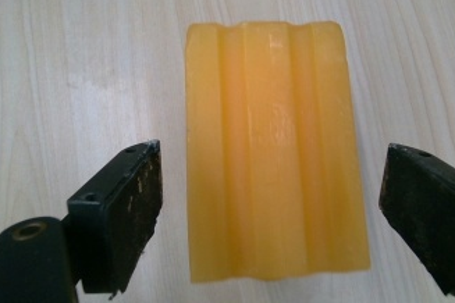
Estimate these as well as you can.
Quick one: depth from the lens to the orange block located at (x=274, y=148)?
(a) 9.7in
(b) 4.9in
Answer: (b)
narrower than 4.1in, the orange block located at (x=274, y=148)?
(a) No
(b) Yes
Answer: (b)
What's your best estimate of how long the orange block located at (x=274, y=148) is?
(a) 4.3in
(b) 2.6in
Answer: (a)
